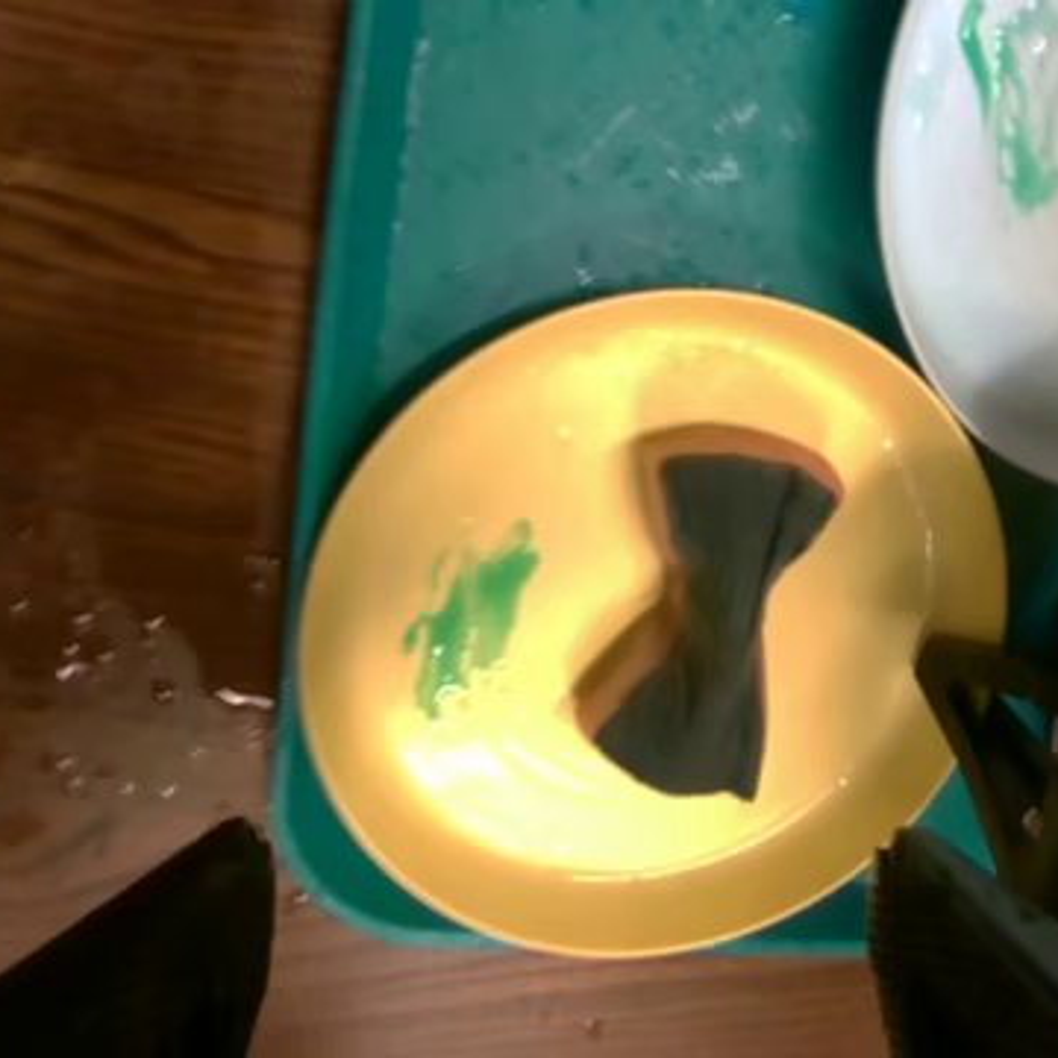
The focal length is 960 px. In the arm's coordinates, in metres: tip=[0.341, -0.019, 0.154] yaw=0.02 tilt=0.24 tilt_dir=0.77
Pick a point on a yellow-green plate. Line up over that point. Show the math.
Yellow-green plate: pixel (486, 568)
Where the gripper would land: (464, 490)
Offset right in the image: about 0.006 m
Offset up in the image: about -0.022 m
Image right, in the arm's axes = (cos(yaw), sin(yaw)) = (cos(0.02), sin(0.02)) = (1.000, 0.020)
Image up, in the arm's axes = (-sin(yaw), cos(yaw)) = (-0.020, 1.000)
Move = offset right * image right + offset up * image up = 0.006 * (1.000, 0.020) + (-0.022) * (-0.020, 1.000) = (0.006, -0.022) m
Target = tip + move = (0.341, -0.019) + (0.006, -0.022) = (0.347, -0.041) m
Distance to move = sqrt(0.006^2 + (-0.022)^2) = 0.023 m
Already lined up (within 0.02 m)? 0.023 >= 0.02, so no
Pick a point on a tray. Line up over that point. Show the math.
Tray: pixel (595, 148)
Where the gripper would land: (464, 490)
Offset right in the image: about 0.034 m
Offset up in the image: about 0.081 m
Image right, in the arm's axes = (cos(yaw), sin(yaw)) = (cos(0.02), sin(0.02)) = (1.000, 0.020)
Image up, in the arm's axes = (-sin(yaw), cos(yaw)) = (-0.020, 1.000)
Move = offset right * image right + offset up * image up = 0.034 * (1.000, 0.020) + 0.081 * (-0.020, 1.000) = (0.032, 0.082) m
Target = tip + move = (0.341, -0.019) + (0.032, 0.082) = (0.373, 0.063) m
Distance to move = sqrt(0.032^2 + 0.082^2) = 0.088 m
Already lined up (within 0.02 m)? 0.088 >= 0.02, so no
